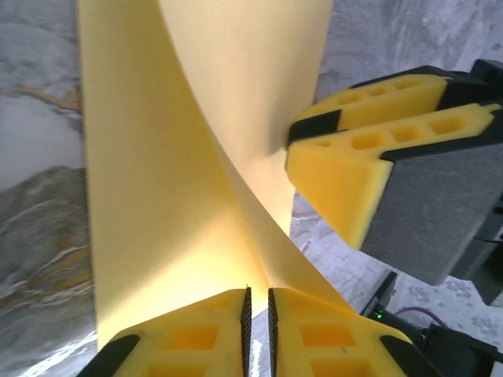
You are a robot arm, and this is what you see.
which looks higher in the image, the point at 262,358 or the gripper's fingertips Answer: the gripper's fingertips
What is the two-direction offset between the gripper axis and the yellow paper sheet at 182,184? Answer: left: 0.024m, then up: 0.032m
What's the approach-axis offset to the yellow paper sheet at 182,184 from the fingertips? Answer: 0.017m
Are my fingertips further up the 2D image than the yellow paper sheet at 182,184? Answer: no
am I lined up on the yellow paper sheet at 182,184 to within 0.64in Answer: no
